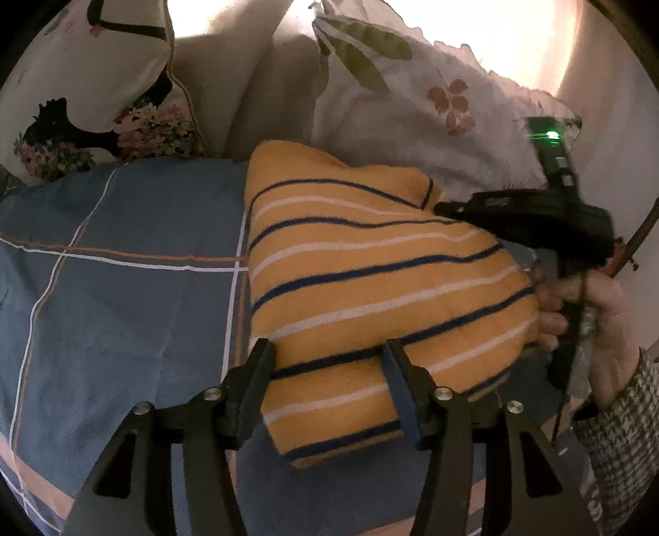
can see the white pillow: True.
